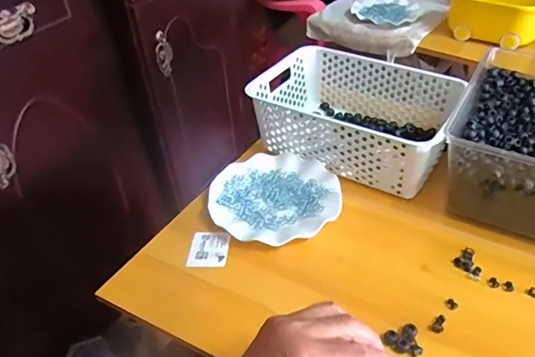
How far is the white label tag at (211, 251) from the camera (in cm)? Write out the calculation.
Edges: (189, 249), (228, 249)
Physical span ≈ 5.2 cm
Apparent span = 228 − 189 = 39 px
Focal length ≈ 450 px
Distance = focal length × physical span ÷ apparent span = 450 × 5.2 ÷ 39 = 60.0 cm
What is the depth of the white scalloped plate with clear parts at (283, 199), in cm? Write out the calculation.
Edges: (207, 199), (342, 199)
Physical span ≈ 19.7 cm
Apparent span = 342 − 207 = 135 px
Distance = focal length × physical span ÷ apparent span = 450 × 19.7 ÷ 135 = 65.7 cm
